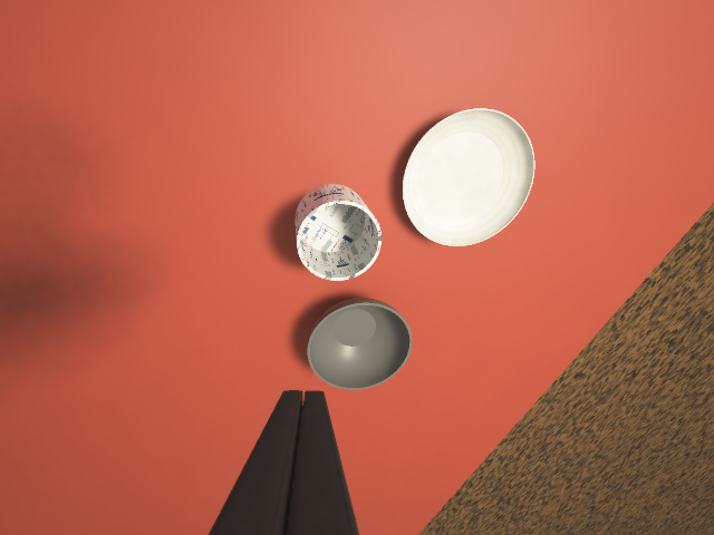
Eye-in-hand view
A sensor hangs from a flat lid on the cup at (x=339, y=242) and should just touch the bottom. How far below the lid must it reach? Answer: 0.066 meters
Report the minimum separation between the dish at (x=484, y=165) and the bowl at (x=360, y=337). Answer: 0.088 meters
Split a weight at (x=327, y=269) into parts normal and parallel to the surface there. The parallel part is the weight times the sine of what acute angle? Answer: 90 degrees
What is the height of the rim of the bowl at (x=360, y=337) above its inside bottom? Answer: 0.043 meters
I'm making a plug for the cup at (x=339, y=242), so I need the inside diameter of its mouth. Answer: 0.075 meters
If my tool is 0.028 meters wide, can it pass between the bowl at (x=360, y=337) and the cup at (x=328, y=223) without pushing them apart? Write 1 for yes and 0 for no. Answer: 1
